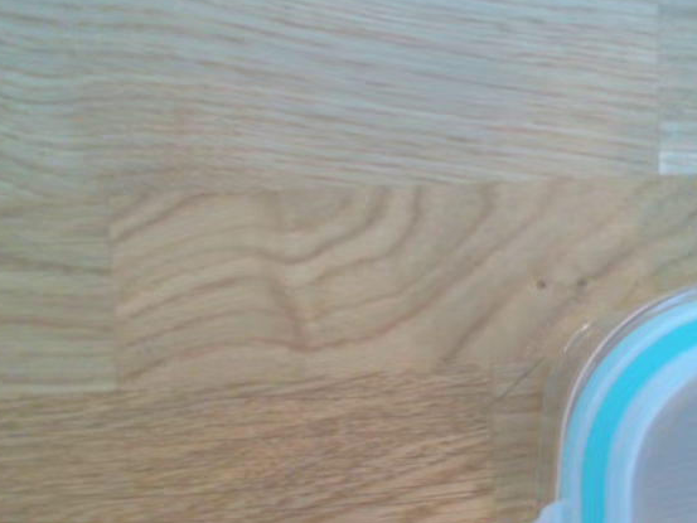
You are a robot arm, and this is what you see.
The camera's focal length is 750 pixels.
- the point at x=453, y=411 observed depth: 21.2 cm
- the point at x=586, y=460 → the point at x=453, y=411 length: 4.1 cm
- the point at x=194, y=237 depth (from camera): 20.1 cm
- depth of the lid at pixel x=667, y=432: 21.6 cm
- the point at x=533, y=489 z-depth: 21.5 cm
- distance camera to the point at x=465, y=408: 21.2 cm
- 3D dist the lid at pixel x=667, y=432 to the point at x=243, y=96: 15.2 cm
